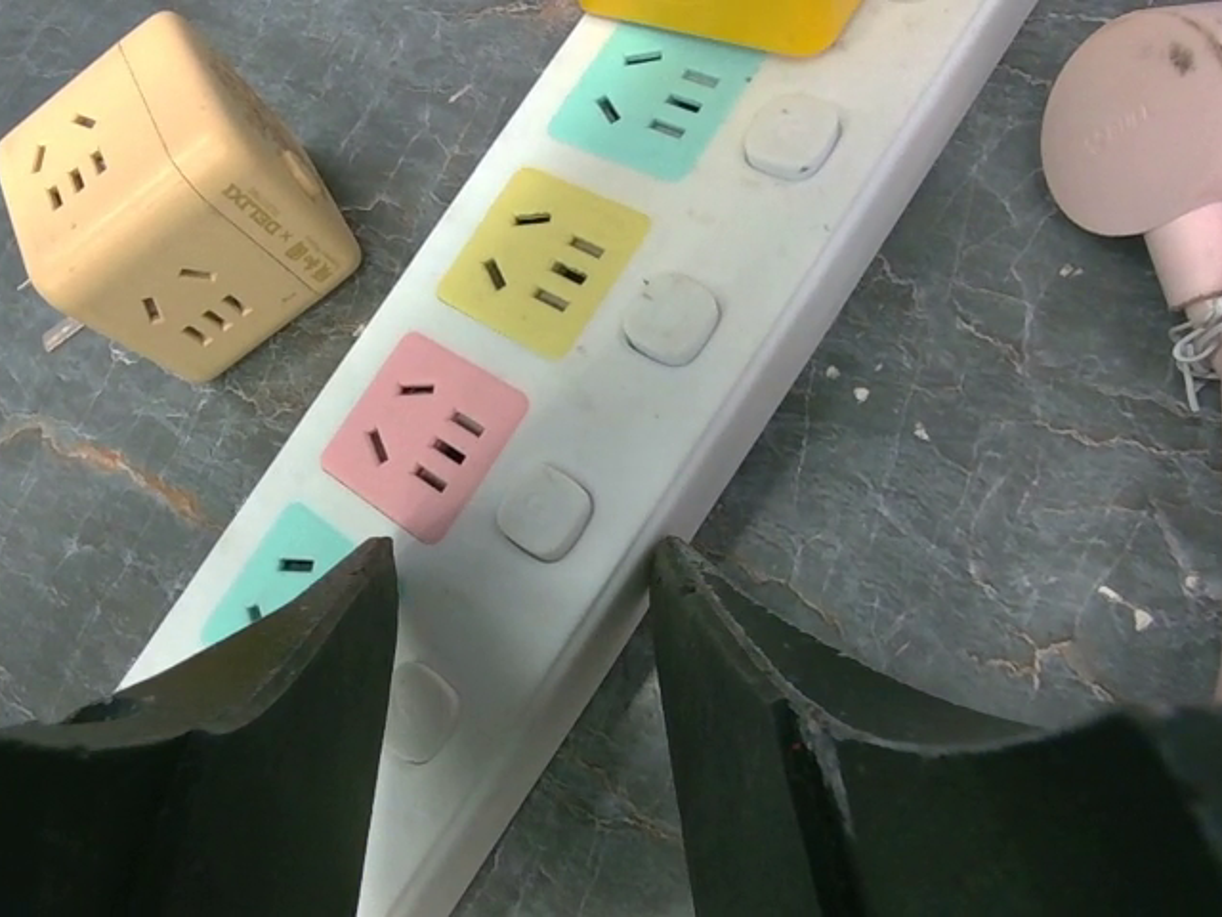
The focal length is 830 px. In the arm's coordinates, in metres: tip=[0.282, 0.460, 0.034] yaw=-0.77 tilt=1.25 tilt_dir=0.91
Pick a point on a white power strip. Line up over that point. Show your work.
White power strip: pixel (629, 428)
Where the gripper would land: (523, 553)
Error right in the picture ≈ 0.021 m
Error up in the picture ≈ 0.020 m
Picture right, in the arm's axes = (cos(yaw), sin(yaw)) = (cos(-0.77), sin(-0.77)) = (0.718, -0.696)
Picture up, in the arm's axes = (-sin(yaw), cos(yaw)) = (0.696, 0.718)
Move = error right · picture right + error up · picture up = 0.021 · (0.718, -0.696) + 0.020 · (0.696, 0.718) = (0.029, 0.000) m
Target = tip + move = (0.282, 0.460) + (0.029, 0.000) = (0.311, 0.460) m
Length of the move = √(0.029² + 0.000²) = 0.029 m
Lined up before the move (within 0.02 m)? 0.029 ≥ 0.02, so no
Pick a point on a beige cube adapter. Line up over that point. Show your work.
Beige cube adapter: pixel (174, 211)
Where the gripper would land: (523, 553)
Error right in the picture ≈ -0.070 m
Error up in the picture ≈ 0.074 m
Picture right, in the arm's axes = (cos(yaw), sin(yaw)) = (cos(-0.77), sin(-0.77)) = (0.718, -0.696)
Picture up, in the arm's axes = (-sin(yaw), cos(yaw)) = (0.696, 0.718)
Move = error right · picture right + error up · picture up = -0.070 · (0.718, -0.696) + 0.074 · (0.696, 0.718) = (0.001, 0.102) m
Target = tip + move = (0.282, 0.460) + (0.001, 0.102) = (0.283, 0.562) m
Length of the move = √(0.001² + 0.102²) = 0.102 m
Lined up before the move (within 0.02 m)? 0.102 ≥ 0.02, so no
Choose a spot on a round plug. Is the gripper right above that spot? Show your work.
Round plug: pixel (1175, 119)
Where the gripper would land: (523, 553)
Error right in the picture ≈ 0.113 m
Error up in the picture ≈ 0.062 m
Picture right, in the arm's axes = (cos(yaw), sin(yaw)) = (cos(-0.77), sin(-0.77)) = (0.718, -0.696)
Picture up, in the arm's axes = (-sin(yaw), cos(yaw)) = (0.696, 0.718)
Move = error right · picture right + error up · picture up = 0.113 · (0.718, -0.696) + 0.062 · (0.696, 0.718) = (0.124, -0.034) m
Target = tip + move = (0.282, 0.460) + (0.124, -0.034) = (0.406, 0.426) m
Length of the move = √(0.124² + (-0.034)²) = 0.129 m
Lined up (within 0.02 m)? 0.129 ≥ 0.02, so no
